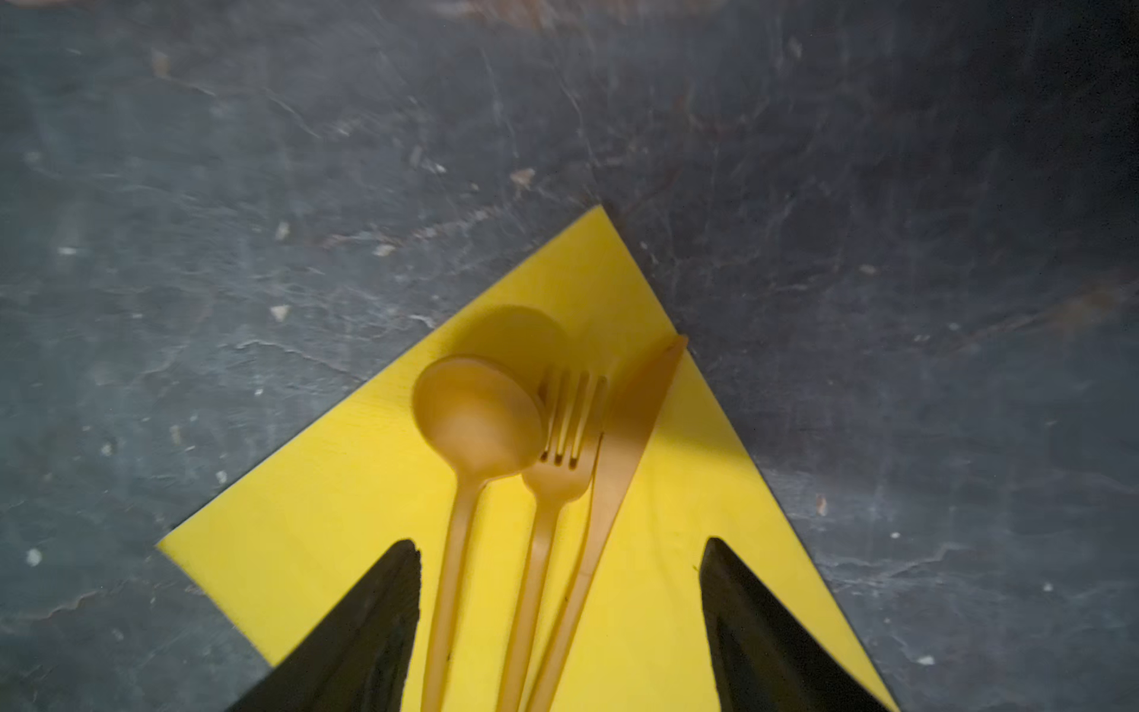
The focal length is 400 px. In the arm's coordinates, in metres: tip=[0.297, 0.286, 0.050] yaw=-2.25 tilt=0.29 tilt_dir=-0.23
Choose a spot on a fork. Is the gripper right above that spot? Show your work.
Fork: at (564, 457)
Going straight down, the gripper lands at: (568, 488)
Offset right in the picture ≈ -0.001 m
Offset up in the picture ≈ 0.009 m
Picture right, in the arm's axes = (cos(yaw), sin(yaw)) = (cos(-2.25), sin(-2.25)) = (-0.628, -0.778)
Picture up, in the arm's axes = (-sin(yaw), cos(yaw)) = (0.778, -0.628)
Move = offset right · picture right + offset up · picture up = -0.001 · (-0.628, -0.778) + 0.009 · (0.778, -0.628) = (0.008, -0.005) m
Goal = tip + move = (0.297, 0.286) + (0.008, -0.005) = (0.305, 0.281) m
Distance to move = √(0.008² + (-0.005)²) = 0.009 m
Lined up (within 0.02 m)? 0.009 < 0.02, so yes
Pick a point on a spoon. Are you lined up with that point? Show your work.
Spoon: at (479, 419)
Going straight down, the gripper lands at: (568, 488)
Offset right in the picture ≈ -0.025 m
Offset up in the picture ≈ 0.025 m
Picture right, in the arm's axes = (cos(yaw), sin(yaw)) = (cos(-2.25), sin(-2.25)) = (-0.628, -0.778)
Picture up, in the arm's axes = (-sin(yaw), cos(yaw)) = (0.778, -0.628)
Move = offset right · picture right + offset up · picture up = -0.025 · (-0.628, -0.778) + 0.025 · (0.778, -0.628) = (0.035, 0.004) m
Goal = tip + move = (0.297, 0.286) + (0.035, 0.004) = (0.332, 0.290) m
Distance to move = √(0.035² + 0.004²) = 0.035 m
Lined up (within 0.02 m)? 0.035 ≥ 0.02, so no
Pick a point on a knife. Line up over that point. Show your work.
Knife: at (629, 431)
Going straight down, the gripper lands at: (568, 488)
Offset right in the picture ≈ 0.018 m
Offset up in the picture ≈ 0.019 m
Picture right, in the arm's axes = (cos(yaw), sin(yaw)) = (cos(-2.25), sin(-2.25)) = (-0.628, -0.778)
Picture up, in the arm's axes = (-sin(yaw), cos(yaw)) = (0.778, -0.628)
Move = offset right · picture right + offset up · picture up = 0.018 · (-0.628, -0.778) + 0.019 · (0.778, -0.628) = (0.003, -0.026) m
Goal = tip + move = (0.297, 0.286) + (0.003, -0.026) = (0.300, 0.260) m
Distance to move = √(0.003² + (-0.026)²) = 0.026 m
Lined up before moving (within 0.02 m)? 0.026 ≥ 0.02, so no
